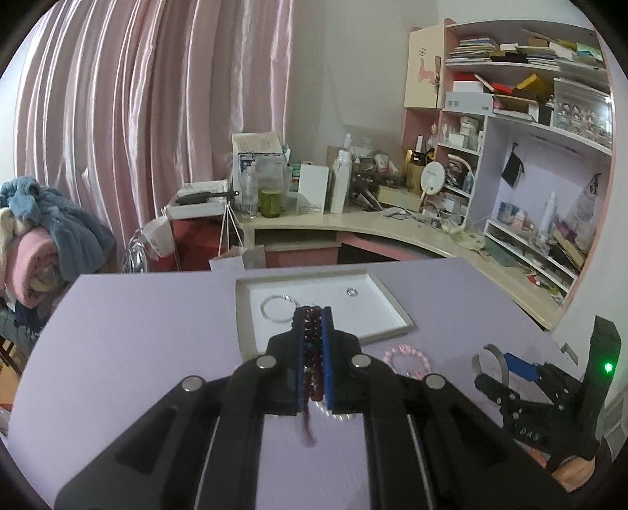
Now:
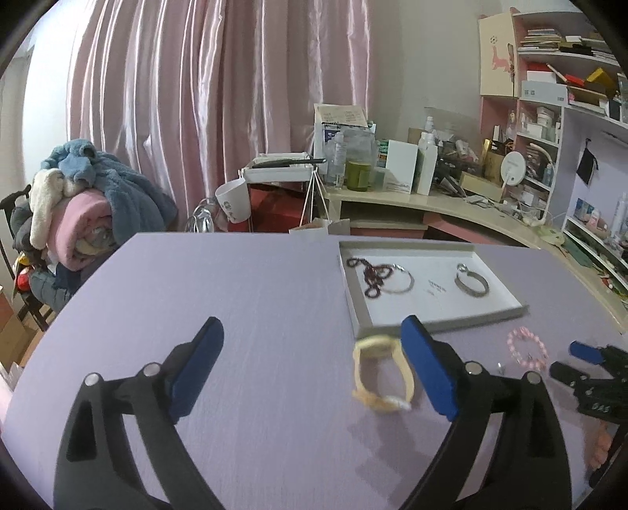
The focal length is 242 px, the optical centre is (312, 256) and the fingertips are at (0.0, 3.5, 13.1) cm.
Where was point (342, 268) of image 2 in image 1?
[234, 305]
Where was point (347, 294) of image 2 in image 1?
[237, 329]
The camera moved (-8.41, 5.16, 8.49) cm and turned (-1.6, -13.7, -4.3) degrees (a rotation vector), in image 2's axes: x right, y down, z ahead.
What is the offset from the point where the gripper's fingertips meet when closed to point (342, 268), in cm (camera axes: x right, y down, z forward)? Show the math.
Match in image 1: (234, 305)
Lens distortion: too large to triangulate
Depth by eye ≈ 34.5 cm
Right of the camera = (x - centre x) * depth / focal length = (342 - 312) * 34.5 / 242 = 4.3 cm
Down from the camera = (y - centre y) * depth / focal length = (268 - 256) * 34.5 / 242 = 1.7 cm
From the fingertips = (right, down, depth) - fingertips = (4.3, 1.7, 34.5) - (0.0, 3.5, 13.1) = (4.3, -1.8, 21.4) cm
Between the fingers? no
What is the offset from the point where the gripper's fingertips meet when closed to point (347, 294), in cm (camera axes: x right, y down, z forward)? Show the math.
Match in image 1: (237, 329)
Lens distortion: too large to triangulate
Depth by eye ≈ 30.3 cm
Right of the camera = (x - centre x) * depth / focal length = (347 - 312) * 30.3 / 242 = 4.4 cm
Down from the camera = (y - centre y) * depth / focal length = (294 - 256) * 30.3 / 242 = 4.8 cm
From the fingertips = (right, down, depth) - fingertips = (4.4, 4.8, 30.3) - (0.0, 3.5, 13.1) = (4.4, 1.3, 17.2) cm
Between the fingers? no
